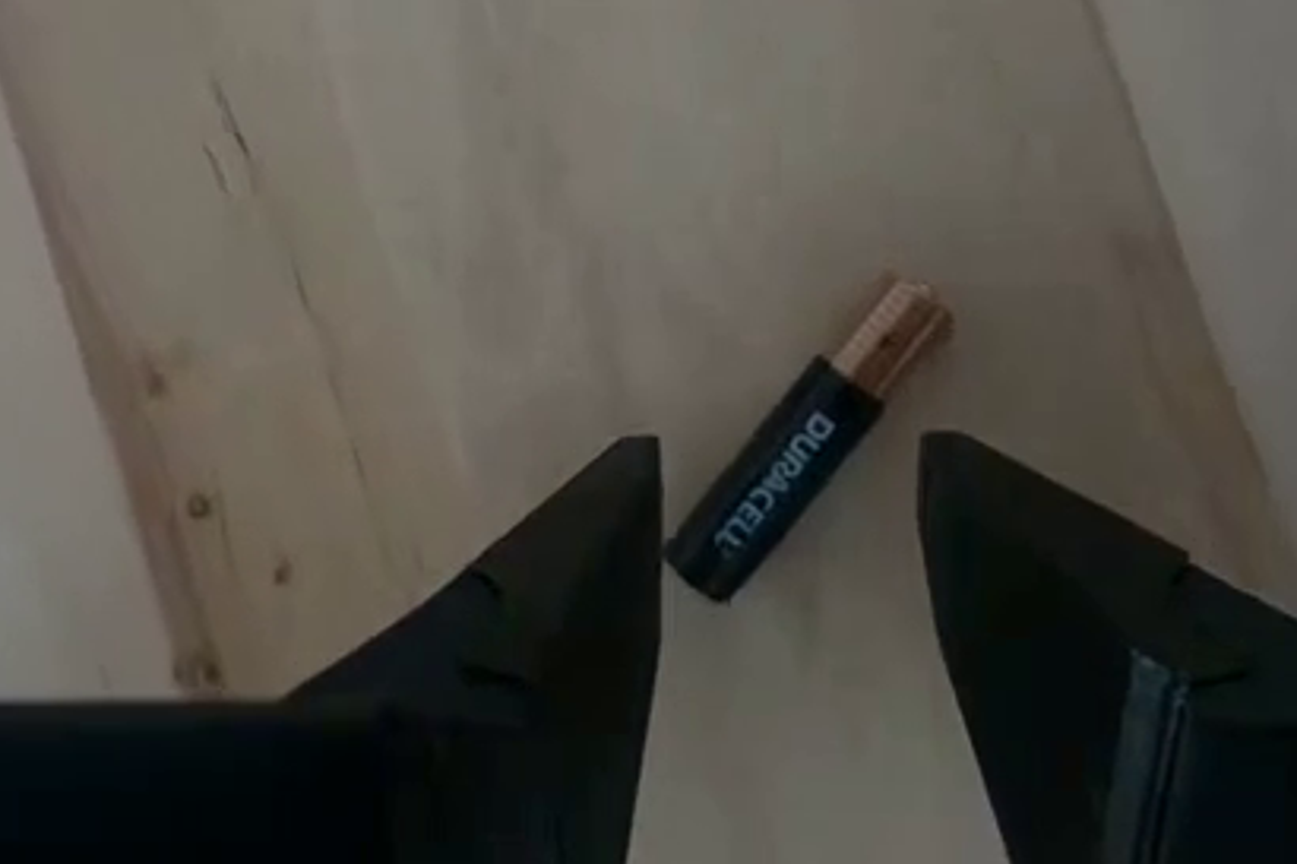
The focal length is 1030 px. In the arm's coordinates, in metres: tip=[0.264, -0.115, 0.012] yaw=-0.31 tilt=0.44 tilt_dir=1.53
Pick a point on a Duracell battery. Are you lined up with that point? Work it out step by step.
Duracell battery: pixel (820, 419)
Going straight down, the gripper lands at: (782, 476)
Gap right in the image ≈ 0.005 m
Gap up in the image ≈ 0.007 m
Image right, in the arm's axes = (cos(yaw), sin(yaw)) = (cos(-0.31), sin(-0.31)) = (0.952, -0.305)
Image up, in the arm's axes = (-sin(yaw), cos(yaw)) = (0.305, 0.952)
Move = gap right × image right + gap up × image up = 0.005 × (0.952, -0.305) + 0.007 × (0.305, 0.952) = (0.007, 0.005) m
New position = tip + move = (0.264, -0.115) + (0.007, 0.005) = (0.271, -0.110) m
Distance to move = √(0.007² + 0.005²) = 0.009 m
Lined up (within 0.02 m)? 0.009 < 0.02, so yes
